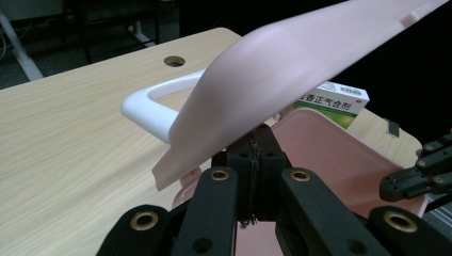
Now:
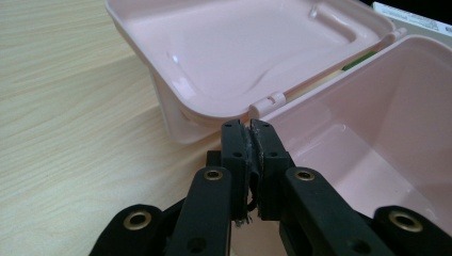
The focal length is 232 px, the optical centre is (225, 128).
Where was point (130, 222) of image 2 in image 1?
on the gripper
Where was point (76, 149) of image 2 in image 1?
[65, 214]
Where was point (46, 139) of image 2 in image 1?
[40, 209]
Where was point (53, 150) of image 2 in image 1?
[46, 218]
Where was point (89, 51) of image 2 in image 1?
[72, 129]
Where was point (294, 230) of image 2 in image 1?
on the gripper
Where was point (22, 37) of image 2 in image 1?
[17, 124]
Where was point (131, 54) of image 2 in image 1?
[108, 128]
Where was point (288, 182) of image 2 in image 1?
on the gripper
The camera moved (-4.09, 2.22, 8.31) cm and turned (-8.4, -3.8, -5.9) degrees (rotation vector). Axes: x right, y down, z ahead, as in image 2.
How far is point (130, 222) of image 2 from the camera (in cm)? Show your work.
Match in image 1: it moves with the camera, so can't triangulate
Depth ≈ 5.9 cm
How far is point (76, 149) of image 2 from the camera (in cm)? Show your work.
Match in image 1: (65, 214)
Lens distortion: small
With the camera's turn undone = (65, 214) rotated by (8.4, 3.8, 5.9) degrees = (86, 160)
Parallax in y = 160 - 149 = 11 px
Pixels from centre = 160 - 128 = 32 px
Depth = (focal length × move down - pixels from centre × move ahead) / parallax = (232 × 2.22 - 32 × 8.31) / 11 = (515.04 - 265.92) / 11 = 249.12 / 11 = 22.6 cm
